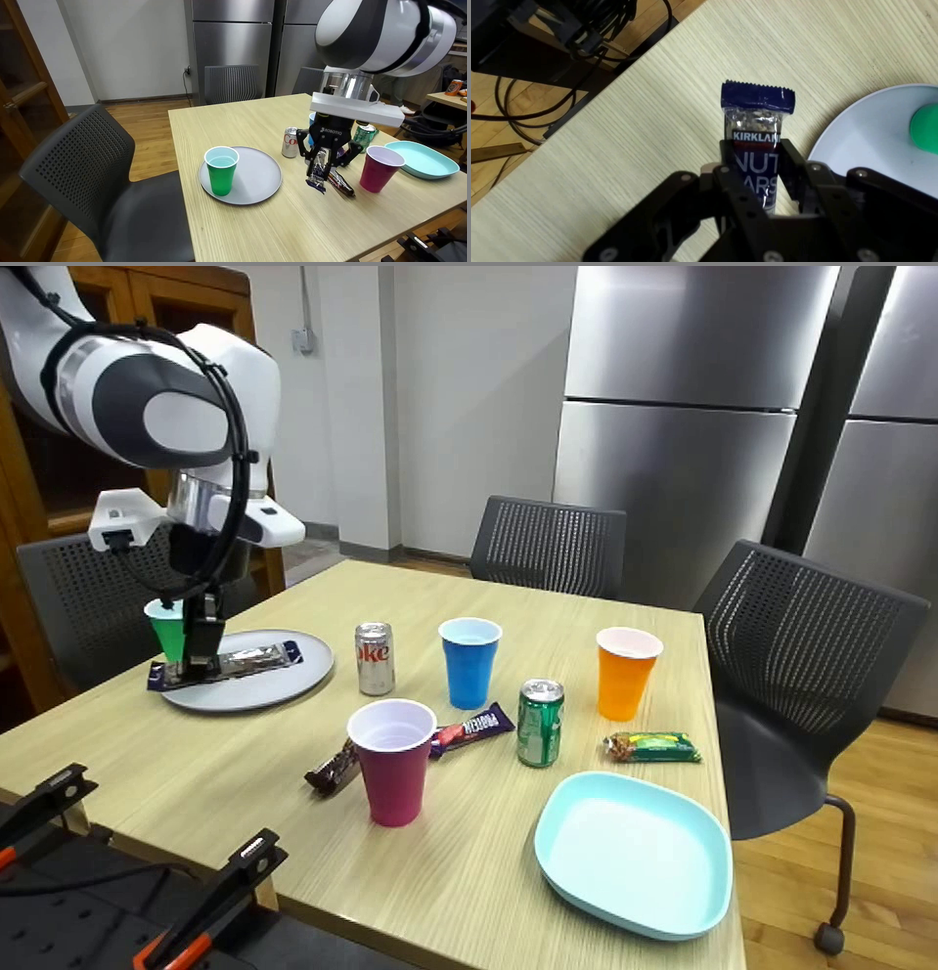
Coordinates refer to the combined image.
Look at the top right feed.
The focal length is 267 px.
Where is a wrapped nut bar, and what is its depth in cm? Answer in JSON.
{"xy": [756, 156], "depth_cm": 15.2}
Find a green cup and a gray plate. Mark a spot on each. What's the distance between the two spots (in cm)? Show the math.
Green cup: at (927, 128), depth ≈ 29.3 cm
Gray plate: at (869, 142), depth ≈ 31.5 cm
Gap across the image ≈ 5.3 cm
Depth gap = 31.5 − 29.3 = 2.2 cm
Total distance = √(gap across the image² + depth gap²) = √(5.3² + 2.2²) = 5.7 cm
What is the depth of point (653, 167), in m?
0.301
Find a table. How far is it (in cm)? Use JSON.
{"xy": [661, 116], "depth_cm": 29.9}
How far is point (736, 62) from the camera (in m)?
0.302
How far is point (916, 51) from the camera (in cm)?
31.3
